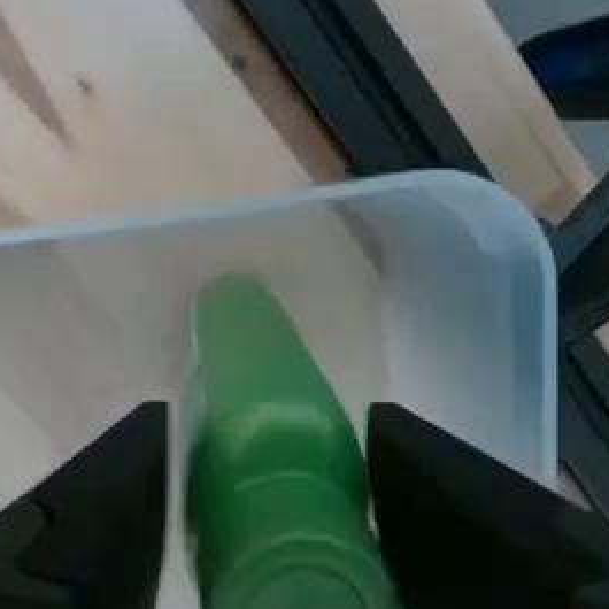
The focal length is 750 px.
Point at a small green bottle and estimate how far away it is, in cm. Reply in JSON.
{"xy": [293, 568], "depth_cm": 8.0}
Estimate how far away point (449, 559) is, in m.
0.08
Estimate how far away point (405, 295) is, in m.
0.17
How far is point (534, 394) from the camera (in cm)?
11.3
